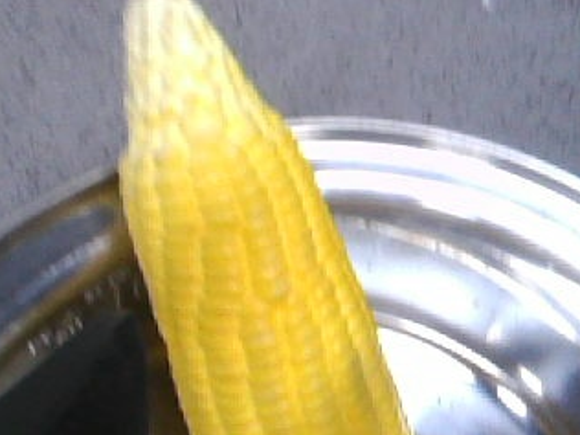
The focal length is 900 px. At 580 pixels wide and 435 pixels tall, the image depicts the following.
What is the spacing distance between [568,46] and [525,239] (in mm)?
217

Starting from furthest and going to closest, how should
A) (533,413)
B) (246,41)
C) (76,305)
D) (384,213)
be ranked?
1. (246,41)
2. (533,413)
3. (384,213)
4. (76,305)

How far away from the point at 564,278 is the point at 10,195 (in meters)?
0.210

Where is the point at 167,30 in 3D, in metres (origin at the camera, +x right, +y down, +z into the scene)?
(-0.024, -0.037, 0.180)

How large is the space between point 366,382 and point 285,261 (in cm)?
3.7

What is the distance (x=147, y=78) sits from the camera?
7.14 inches

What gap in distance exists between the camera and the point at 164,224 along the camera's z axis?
7.08 inches

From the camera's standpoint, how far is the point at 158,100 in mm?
180

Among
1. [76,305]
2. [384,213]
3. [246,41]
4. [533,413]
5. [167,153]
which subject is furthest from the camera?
[246,41]

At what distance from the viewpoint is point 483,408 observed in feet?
0.883

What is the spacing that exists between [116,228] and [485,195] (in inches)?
3.71

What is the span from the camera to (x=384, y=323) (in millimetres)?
263

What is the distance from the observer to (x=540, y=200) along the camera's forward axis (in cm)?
23.3

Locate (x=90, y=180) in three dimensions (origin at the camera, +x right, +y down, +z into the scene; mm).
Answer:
(-45, -8, 210)

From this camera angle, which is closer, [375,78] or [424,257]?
[424,257]

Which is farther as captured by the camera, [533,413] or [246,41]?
[246,41]

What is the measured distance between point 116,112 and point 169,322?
0.198 meters

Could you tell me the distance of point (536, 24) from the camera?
1.390ft

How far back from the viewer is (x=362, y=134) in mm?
232

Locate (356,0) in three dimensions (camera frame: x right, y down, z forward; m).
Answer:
(0.031, -0.101, 0.415)

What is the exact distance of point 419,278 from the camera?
251 millimetres
